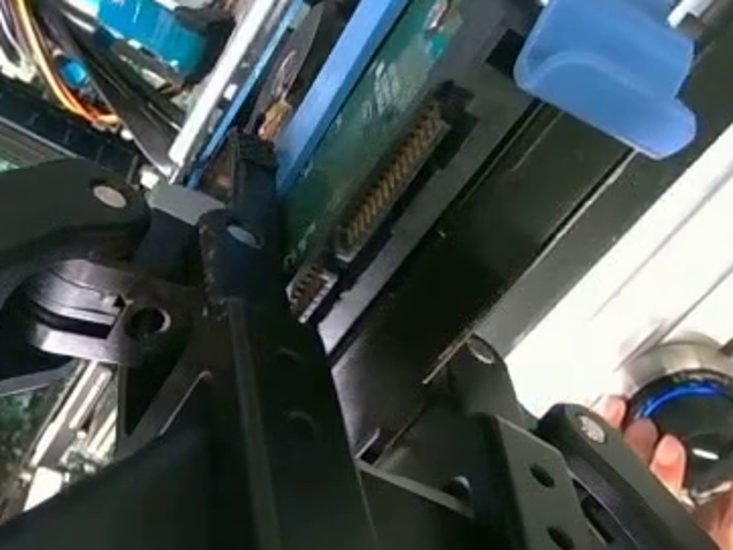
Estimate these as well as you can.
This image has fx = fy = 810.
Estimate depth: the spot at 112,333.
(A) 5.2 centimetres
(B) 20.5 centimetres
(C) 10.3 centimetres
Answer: (C) 10.3 centimetres
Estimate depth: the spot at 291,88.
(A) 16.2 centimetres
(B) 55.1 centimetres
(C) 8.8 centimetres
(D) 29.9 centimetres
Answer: (A) 16.2 centimetres
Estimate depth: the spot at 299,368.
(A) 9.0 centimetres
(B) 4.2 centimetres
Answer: (A) 9.0 centimetres
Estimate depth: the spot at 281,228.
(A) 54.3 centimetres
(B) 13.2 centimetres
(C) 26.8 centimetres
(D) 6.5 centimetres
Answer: (B) 13.2 centimetres
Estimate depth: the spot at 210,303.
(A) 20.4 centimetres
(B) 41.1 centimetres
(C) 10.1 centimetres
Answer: (C) 10.1 centimetres
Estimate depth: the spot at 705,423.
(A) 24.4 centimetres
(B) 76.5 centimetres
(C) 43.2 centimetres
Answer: (C) 43.2 centimetres
